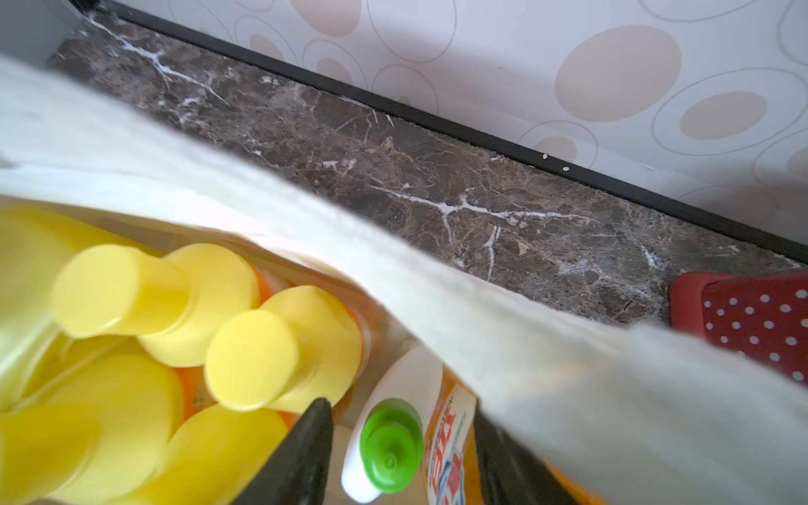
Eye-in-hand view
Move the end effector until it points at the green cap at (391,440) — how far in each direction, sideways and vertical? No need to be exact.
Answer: Pointing the fingers straight at the green cap at (391,440) calls for a shift of 1 cm left and 3 cm down.
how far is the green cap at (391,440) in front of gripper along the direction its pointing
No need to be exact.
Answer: In the gripper's forward direction, the gap from the tips to the green cap at (391,440) measures 1 cm.
